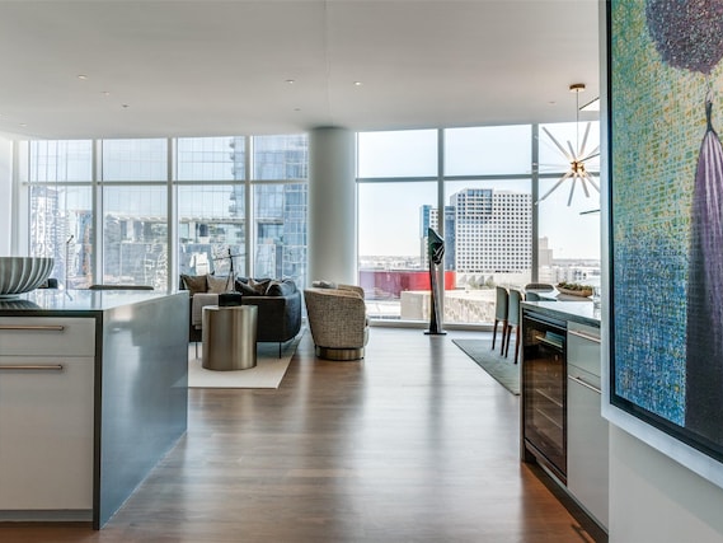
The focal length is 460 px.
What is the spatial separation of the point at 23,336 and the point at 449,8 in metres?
3.67

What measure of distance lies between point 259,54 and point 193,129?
10.2 ft

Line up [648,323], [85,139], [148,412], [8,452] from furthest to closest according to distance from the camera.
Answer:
[85,139] > [148,412] > [8,452] > [648,323]

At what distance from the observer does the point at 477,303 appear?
757cm

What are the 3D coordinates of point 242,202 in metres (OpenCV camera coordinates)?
(-2.15, -1.23, 8.25)

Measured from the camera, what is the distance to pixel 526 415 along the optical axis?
2482 millimetres

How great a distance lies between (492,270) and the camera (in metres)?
7.58

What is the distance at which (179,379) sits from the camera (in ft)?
9.04

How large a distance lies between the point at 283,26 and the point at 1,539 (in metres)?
3.97

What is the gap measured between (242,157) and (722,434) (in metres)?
8.21

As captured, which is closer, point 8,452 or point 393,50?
point 8,452

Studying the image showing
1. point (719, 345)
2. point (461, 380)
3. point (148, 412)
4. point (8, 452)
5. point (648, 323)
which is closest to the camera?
point (719, 345)

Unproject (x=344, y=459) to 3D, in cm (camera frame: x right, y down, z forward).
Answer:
(-9, 103, 250)

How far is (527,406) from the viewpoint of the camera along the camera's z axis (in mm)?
2469

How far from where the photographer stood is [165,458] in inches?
98.0

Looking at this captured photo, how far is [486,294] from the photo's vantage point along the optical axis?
24.9 feet

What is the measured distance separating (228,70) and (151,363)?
3.75 meters

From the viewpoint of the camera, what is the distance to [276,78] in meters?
5.15

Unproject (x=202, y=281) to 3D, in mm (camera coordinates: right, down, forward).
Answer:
(-2339, 152, 6756)

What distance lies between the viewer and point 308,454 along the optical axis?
2.56m

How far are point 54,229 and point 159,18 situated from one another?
20.4 ft

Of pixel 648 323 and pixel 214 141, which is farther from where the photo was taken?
pixel 214 141

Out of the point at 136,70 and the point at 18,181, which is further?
the point at 18,181
